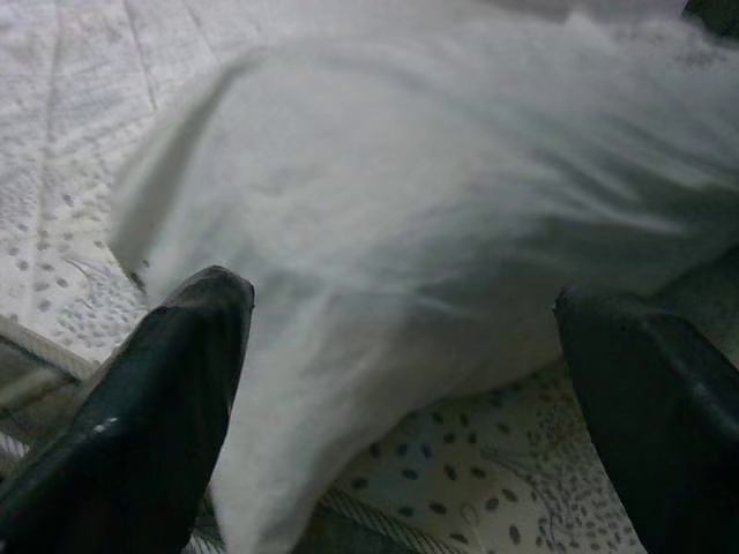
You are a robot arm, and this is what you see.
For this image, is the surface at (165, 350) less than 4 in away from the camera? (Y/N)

Y

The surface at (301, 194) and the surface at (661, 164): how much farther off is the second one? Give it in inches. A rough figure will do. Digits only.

2

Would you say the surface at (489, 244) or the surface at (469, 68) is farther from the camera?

surface at (469, 68)

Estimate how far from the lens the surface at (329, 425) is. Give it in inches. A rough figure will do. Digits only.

7

